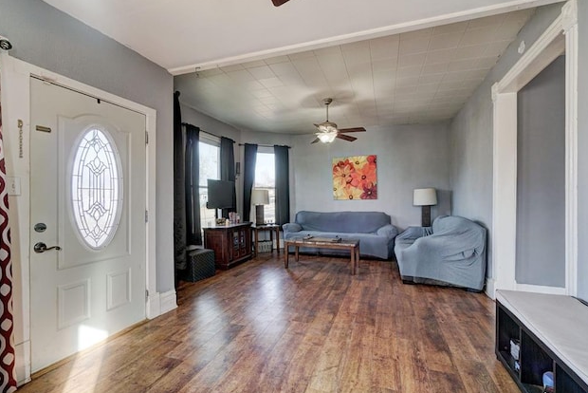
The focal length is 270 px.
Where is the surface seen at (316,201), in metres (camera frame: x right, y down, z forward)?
(0.55, 0.13, 6.50)

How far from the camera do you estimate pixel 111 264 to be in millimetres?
2380

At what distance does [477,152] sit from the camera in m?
3.71

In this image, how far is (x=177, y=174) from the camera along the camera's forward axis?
3.66 m

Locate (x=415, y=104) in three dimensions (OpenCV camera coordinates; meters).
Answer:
(2.09, -1.57, 4.54)

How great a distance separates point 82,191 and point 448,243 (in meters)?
3.98

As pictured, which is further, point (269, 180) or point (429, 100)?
point (269, 180)

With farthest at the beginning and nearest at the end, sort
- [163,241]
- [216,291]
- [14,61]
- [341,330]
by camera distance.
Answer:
1. [216,291]
2. [163,241]
3. [341,330]
4. [14,61]

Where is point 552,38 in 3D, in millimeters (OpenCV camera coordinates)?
(1948, -1190, 1986)

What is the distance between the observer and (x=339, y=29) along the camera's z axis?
85.6 inches

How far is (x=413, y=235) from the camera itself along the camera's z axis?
16.2 ft

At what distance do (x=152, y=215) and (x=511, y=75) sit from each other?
391cm

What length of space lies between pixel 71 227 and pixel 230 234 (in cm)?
282

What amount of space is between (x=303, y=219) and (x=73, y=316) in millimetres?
4649

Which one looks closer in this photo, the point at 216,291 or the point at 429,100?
the point at 216,291

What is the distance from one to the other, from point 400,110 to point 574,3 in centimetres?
311

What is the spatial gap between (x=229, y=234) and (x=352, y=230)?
270cm

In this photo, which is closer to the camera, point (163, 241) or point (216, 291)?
point (163, 241)

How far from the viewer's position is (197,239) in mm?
4646

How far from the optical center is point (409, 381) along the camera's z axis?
1.72 meters

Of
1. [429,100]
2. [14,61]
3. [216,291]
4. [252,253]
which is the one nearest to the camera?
[14,61]

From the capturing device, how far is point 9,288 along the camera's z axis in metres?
1.68

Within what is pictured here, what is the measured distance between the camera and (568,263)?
1785 millimetres
